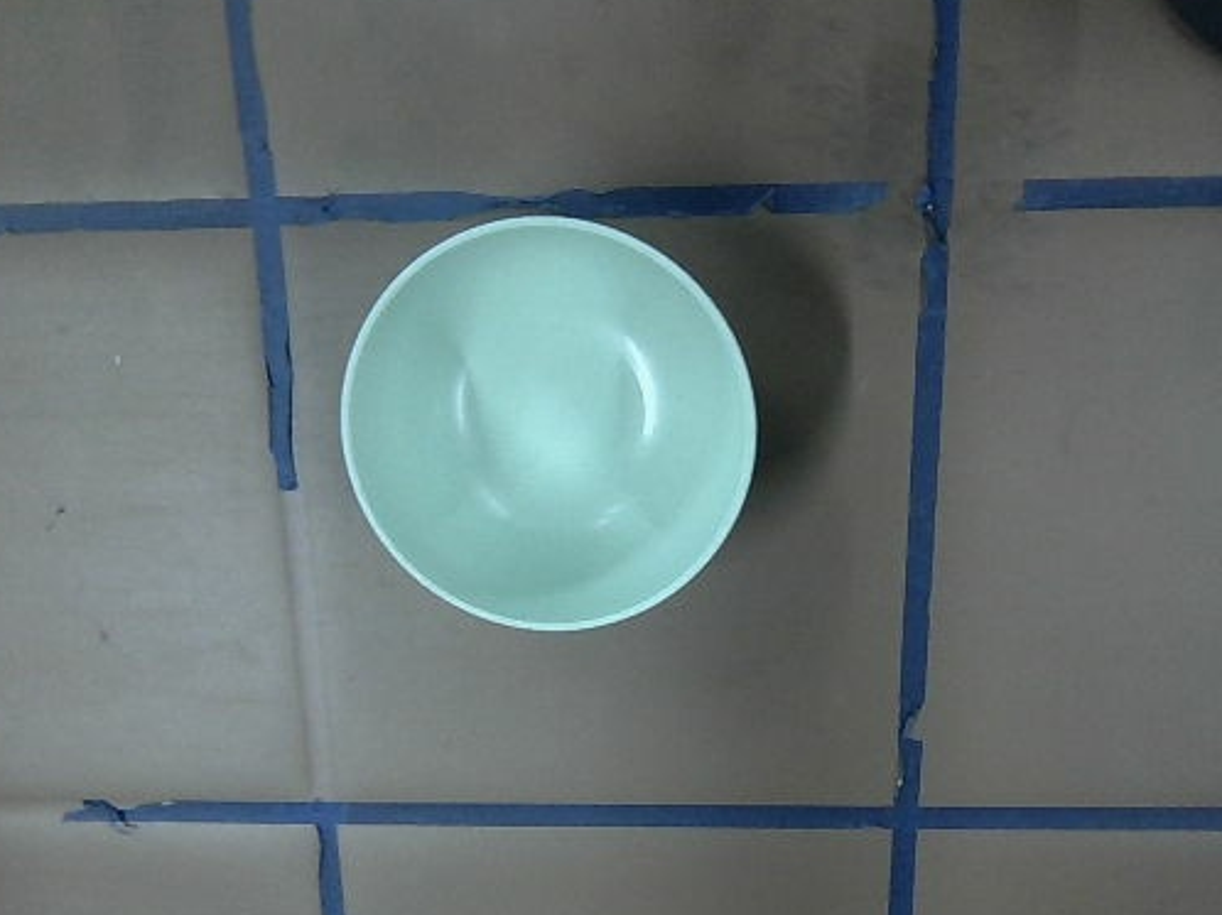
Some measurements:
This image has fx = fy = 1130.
* **the small round pale mint-green bowl at 550,398 measured width (centimeters):** 13
* **the small round pale mint-green bowl at 550,398 range from camera (centimeters):** 41
